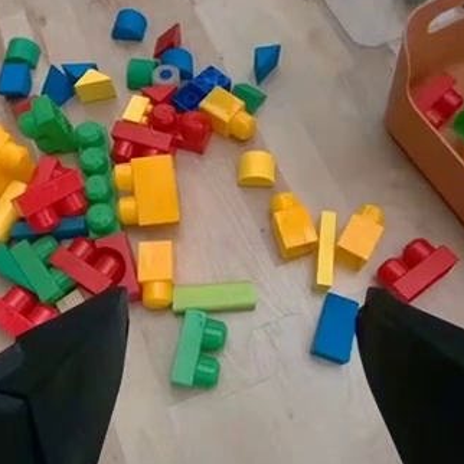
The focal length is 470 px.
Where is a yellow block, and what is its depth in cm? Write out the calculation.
Location: (144, 176)
Edges: (142, 157), (150, 224)
Span in pixels = √((150 - 142)² + (224 - 157)²) = 67 px
Real span ≈ 6.7 cm
Depth = focal length · real span / span in pixels = 470 · 6.7 / 67 = 47.0 cm
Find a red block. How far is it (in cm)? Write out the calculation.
Location: (409, 273)
Edges: (404, 252), (430, 285)
Span in pixels = √((430 - 404)² + (285 - 252)²) = 42 px
Real span ≈ 3.7 cm
Depth = focal length · real span / span in pixels = 470 · 3.7 / 42 = 41.4 cm
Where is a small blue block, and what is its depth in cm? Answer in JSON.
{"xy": [131, 23], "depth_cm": 55.3}
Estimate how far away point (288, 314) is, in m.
0.431
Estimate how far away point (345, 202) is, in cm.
47.0
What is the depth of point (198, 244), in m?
0.461
